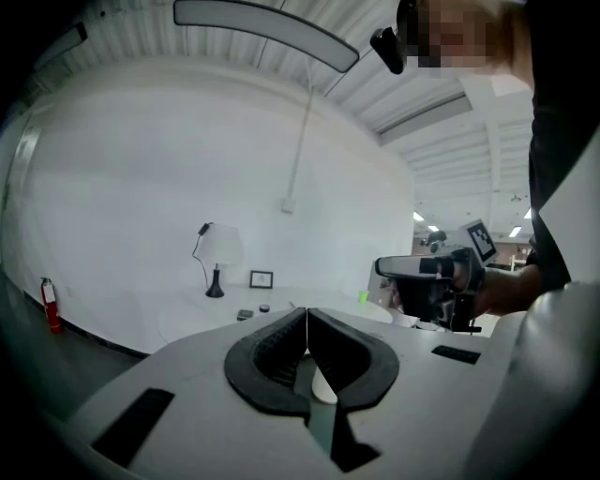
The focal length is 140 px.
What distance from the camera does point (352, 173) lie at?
1.237m

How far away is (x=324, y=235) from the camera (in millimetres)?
1122

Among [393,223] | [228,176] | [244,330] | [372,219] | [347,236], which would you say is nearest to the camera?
[244,330]

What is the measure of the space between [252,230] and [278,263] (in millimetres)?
291

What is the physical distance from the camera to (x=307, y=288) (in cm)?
103.5

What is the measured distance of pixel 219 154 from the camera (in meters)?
0.769

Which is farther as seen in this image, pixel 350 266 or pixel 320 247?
pixel 350 266

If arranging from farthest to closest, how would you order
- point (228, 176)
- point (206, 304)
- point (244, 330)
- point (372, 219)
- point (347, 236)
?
point (372, 219)
point (347, 236)
point (228, 176)
point (206, 304)
point (244, 330)

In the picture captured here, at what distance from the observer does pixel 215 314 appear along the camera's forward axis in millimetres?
478

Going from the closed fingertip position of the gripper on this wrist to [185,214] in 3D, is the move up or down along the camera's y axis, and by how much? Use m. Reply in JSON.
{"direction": "up", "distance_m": 0.199}

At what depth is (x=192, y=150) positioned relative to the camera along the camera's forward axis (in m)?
0.690

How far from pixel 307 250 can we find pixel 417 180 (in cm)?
254.4

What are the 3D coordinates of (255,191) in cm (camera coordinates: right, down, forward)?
(-31.7, -30.8, 88.4)

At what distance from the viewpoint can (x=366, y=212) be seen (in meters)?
1.322

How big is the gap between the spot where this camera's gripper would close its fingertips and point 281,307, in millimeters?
644

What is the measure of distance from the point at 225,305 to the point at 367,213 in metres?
1.360

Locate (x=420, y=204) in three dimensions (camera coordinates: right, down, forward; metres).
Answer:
(2.872, -0.829, 2.887)

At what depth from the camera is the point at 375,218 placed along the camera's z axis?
138.8 cm

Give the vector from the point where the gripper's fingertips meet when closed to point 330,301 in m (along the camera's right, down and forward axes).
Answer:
(0.161, 0.347, 0.741)

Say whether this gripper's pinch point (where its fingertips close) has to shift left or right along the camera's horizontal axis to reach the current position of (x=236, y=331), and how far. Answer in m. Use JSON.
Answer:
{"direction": "left", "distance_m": 0.048}

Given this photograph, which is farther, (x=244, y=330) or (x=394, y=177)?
(x=394, y=177)

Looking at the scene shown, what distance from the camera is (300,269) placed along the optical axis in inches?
40.90

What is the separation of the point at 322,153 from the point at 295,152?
9.62 inches

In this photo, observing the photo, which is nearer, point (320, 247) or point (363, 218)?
point (320, 247)

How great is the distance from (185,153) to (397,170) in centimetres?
227.6

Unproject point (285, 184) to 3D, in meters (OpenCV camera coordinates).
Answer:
(-0.130, -0.386, 0.969)

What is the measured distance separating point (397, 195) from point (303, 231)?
1.396m
